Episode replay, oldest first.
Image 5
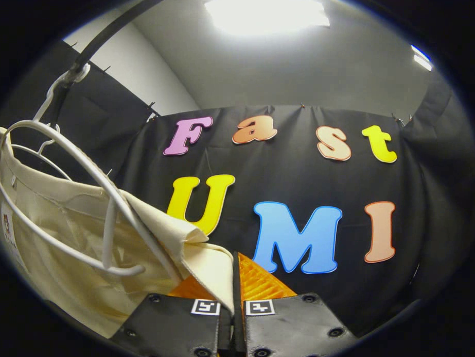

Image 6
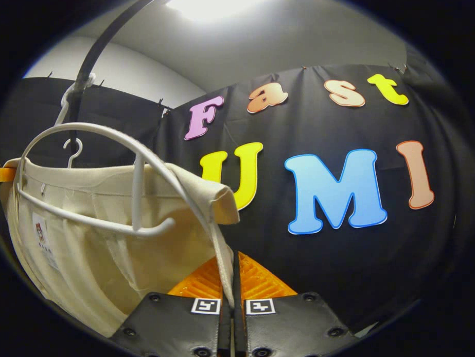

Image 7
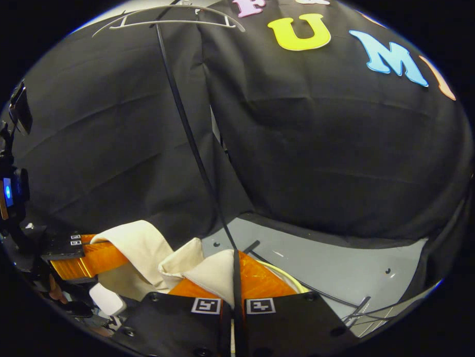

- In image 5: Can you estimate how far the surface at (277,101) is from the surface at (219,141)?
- Roughly 177.5 centimeters.
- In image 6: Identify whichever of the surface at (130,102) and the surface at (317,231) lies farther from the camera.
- The surface at (130,102), I'd say.
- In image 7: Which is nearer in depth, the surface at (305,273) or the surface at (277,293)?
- The surface at (277,293) is nearer the lens.
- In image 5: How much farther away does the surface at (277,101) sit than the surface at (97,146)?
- 132.6 centimeters.
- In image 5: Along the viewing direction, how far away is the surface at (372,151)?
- I'd say 63.2 centimeters.
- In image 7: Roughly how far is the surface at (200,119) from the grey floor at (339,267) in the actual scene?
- I get 126.3 centimeters.
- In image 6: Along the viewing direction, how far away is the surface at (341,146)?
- The surface at (341,146) sits about 54.0 centimeters away.
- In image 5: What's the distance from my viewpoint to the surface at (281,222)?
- Roughly 57.8 centimeters.
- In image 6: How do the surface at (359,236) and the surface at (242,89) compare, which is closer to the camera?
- That would be the surface at (359,236).
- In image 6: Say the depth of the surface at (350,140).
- Roughly 52.7 centimeters.
